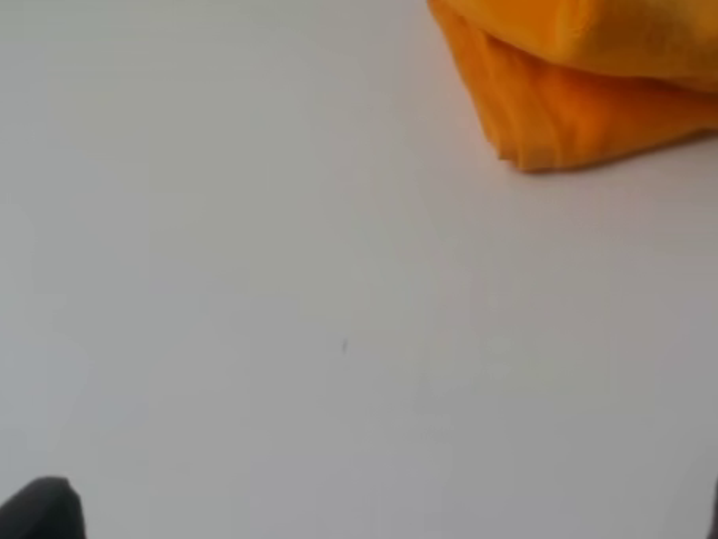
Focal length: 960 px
the towel at <620, 22> distance from viewpoint - 448 millimeters.
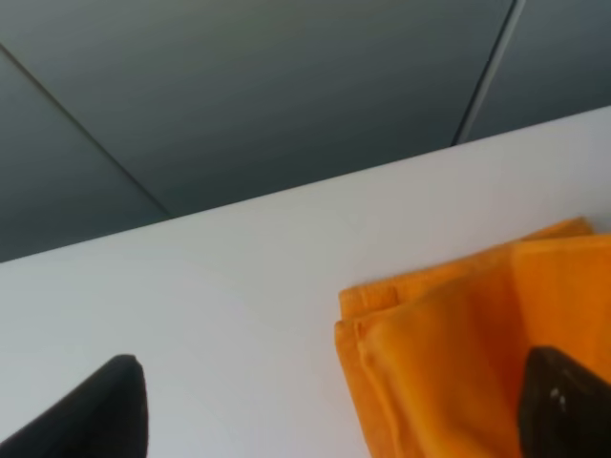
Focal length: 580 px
the towel at <477, 334> distance from viewpoint - 324 millimeters.
